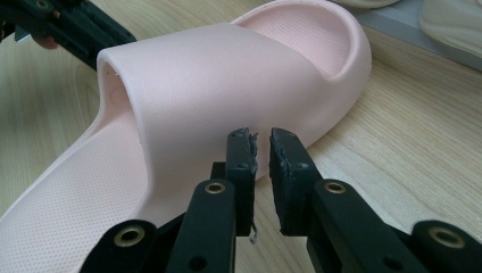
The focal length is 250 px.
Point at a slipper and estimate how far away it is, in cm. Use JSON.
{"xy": [263, 72], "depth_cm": 9.3}
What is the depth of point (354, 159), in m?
0.137
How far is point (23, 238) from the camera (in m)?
0.119
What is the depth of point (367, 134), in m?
0.142
